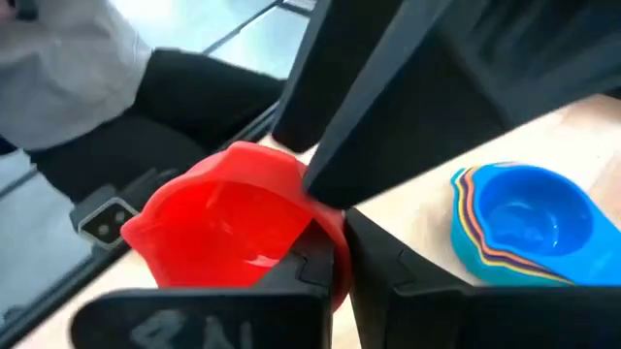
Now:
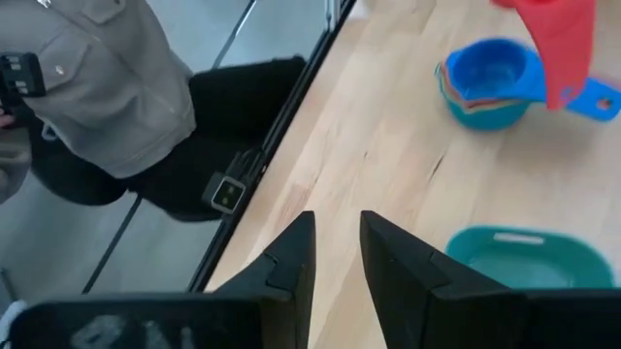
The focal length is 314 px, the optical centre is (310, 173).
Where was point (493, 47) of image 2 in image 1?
[545, 179]
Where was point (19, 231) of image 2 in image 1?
out of view
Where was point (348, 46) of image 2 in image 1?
hidden
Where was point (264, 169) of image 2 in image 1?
hidden
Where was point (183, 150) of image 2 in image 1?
[109, 129]
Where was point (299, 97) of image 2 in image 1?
[265, 128]
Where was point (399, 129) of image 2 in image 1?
hidden
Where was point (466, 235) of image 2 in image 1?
out of view
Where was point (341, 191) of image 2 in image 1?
hidden
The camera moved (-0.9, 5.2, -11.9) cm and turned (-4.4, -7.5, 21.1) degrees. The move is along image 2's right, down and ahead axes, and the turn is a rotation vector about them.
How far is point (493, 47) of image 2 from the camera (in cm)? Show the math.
In image 1: (545, 179)
Lens distortion: small
With the camera's turn undone = (545, 179) rotated by (4.4, 7.5, -21.1) degrees = (599, 50)
Shift in x = 599 - 493 = 106 px
Pixels from centre = 599 - 310 = 289 px
Depth = (focal length * move right - pixels from centre * move ahead) / shift = (314 * (-0.9) - 289 * (-11.9)) / 106 = (-282.6 - (-3439.1)) / 106 = 3156.5 / 106 = 29.8 cm
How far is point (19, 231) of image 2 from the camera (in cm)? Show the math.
In image 1: out of view, so can't triangulate
Estimated depth ~ 249.5 cm
